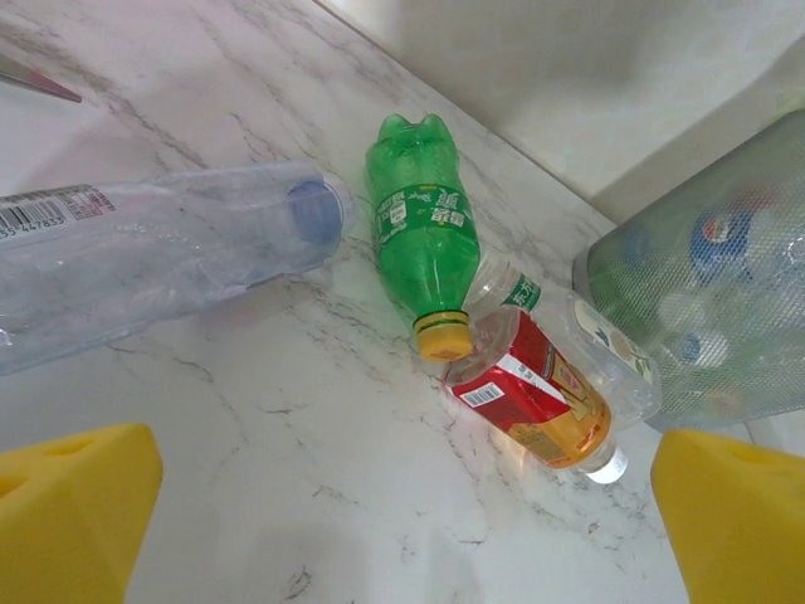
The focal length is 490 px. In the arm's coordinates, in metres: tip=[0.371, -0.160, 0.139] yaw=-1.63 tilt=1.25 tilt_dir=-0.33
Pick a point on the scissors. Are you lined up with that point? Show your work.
Scissors: at (32, 82)
Where the gripper would land, going straight down: (180, 543)
Error right in the image ≈ -0.117 m
Error up in the image ≈ 0.168 m
Image right, in the arm's axes = (cos(yaw), sin(yaw)) = (cos(-1.63), sin(-1.63)) = (-0.059, -0.998)
Image up, in the arm's axes = (-sin(yaw), cos(yaw)) = (0.998, -0.059)
Move = error right × image right + error up × image up = -0.117 × (-0.059, -0.998) + 0.168 × (0.998, -0.059) = (0.175, 0.107) m
Target = tip + move = (0.371, -0.160) + (0.175, 0.107) = (0.546, -0.053) m
Length of the move = √(0.175² + 0.107²) = 0.205 m
Lined up (within 0.02 m)? 0.205 ≥ 0.02, so no
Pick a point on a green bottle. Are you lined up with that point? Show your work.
Green bottle: at (425, 239)
Where the gripper would land, going straight down: (180, 543)
Error right in the image ≈ 0.074 m
Error up in the image ≈ 0.158 m
Image right, in the arm's axes = (cos(yaw), sin(yaw)) = (cos(-1.63), sin(-1.63)) = (-0.059, -0.998)
Image up, in the arm's axes = (-sin(yaw), cos(yaw)) = (0.998, -0.059)
Move = error right × image right + error up × image up = 0.074 × (-0.059, -0.998) + 0.158 × (0.998, -0.059) = (0.153, -0.083) m
Target = tip + move = (0.371, -0.160) + (0.153, -0.083) = (0.524, -0.243) m
Length of the move = √(0.153² + (-0.083)²) = 0.174 m
Lined up (within 0.02 m)? 0.174 ≥ 0.02, so no
